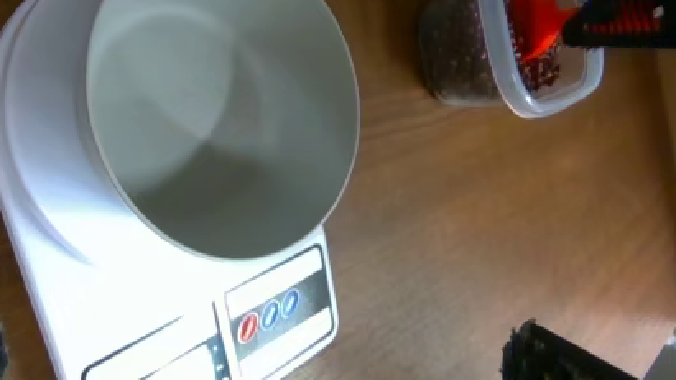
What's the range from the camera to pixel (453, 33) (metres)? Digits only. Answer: 0.382
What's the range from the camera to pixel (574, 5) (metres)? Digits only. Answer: 0.459
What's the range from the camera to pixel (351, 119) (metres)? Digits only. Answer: 0.233
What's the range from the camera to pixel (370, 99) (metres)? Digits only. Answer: 0.371
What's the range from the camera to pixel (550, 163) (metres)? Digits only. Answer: 0.557
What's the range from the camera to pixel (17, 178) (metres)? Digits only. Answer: 0.179
